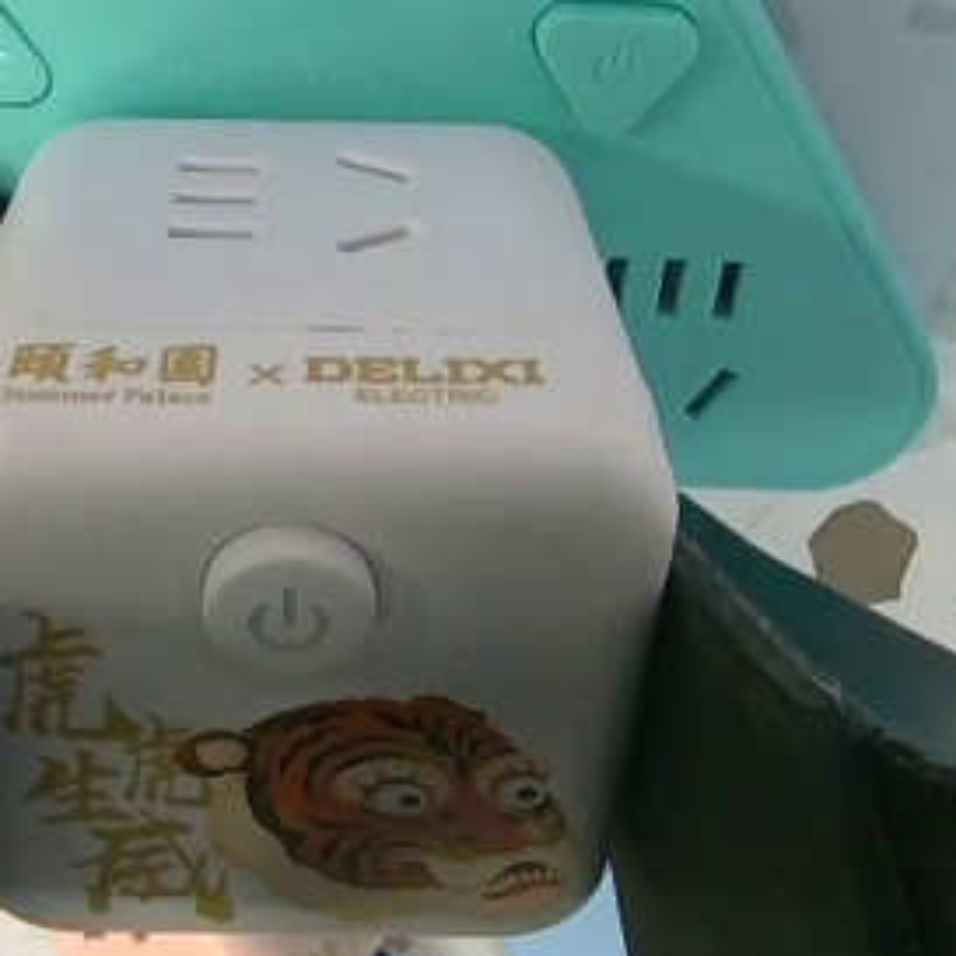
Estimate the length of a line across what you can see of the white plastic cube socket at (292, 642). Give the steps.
Actual size ≈ 7.3 cm
Edge pixels: (292, 124), (292, 929)
Apparent size = 929 - 124 = 805 px
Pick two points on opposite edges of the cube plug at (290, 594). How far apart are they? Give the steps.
Actual size ≈ 7.3 cm
Edge pixels: (290, 124), (290, 933)
Apparent size = 933 - 124 = 809 px
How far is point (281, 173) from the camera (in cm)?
12.8
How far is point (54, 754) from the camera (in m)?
0.109
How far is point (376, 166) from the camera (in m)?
0.129
